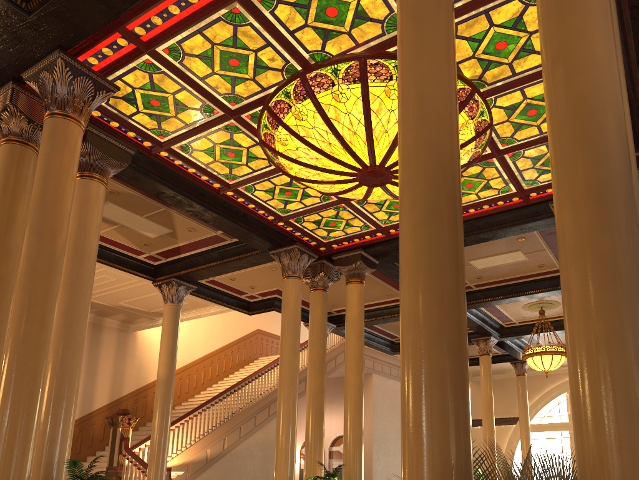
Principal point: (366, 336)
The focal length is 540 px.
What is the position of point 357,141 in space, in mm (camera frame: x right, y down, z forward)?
(-90, -2273, 6326)

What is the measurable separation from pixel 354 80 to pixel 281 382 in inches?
201

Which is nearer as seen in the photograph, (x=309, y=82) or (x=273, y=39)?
(x=273, y=39)

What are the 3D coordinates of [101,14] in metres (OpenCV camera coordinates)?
(-2.36, -2.85, 4.82)

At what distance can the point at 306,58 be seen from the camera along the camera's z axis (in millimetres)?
5723

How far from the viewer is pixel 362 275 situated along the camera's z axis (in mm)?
10061

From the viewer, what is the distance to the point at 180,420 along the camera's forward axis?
500 inches

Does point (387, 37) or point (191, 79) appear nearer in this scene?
point (387, 37)

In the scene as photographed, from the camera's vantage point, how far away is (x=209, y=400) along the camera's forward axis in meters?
13.6

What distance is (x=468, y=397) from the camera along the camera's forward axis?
267 cm

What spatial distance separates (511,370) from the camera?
24071 millimetres

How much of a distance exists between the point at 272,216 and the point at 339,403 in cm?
1318

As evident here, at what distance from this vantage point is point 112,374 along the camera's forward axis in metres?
15.6

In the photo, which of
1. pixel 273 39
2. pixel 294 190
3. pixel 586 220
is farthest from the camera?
pixel 294 190

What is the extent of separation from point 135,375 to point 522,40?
1424 centimetres

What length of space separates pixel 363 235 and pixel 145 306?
754 centimetres

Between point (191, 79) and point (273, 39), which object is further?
point (191, 79)

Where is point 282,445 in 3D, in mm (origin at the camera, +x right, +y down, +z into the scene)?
(-1296, 1803, 8979)

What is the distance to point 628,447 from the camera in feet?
6.93

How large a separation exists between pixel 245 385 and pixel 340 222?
6869mm

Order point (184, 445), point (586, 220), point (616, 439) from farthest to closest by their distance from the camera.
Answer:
point (184, 445), point (586, 220), point (616, 439)

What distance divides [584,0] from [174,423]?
11867mm

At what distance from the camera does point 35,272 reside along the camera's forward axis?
4913 mm
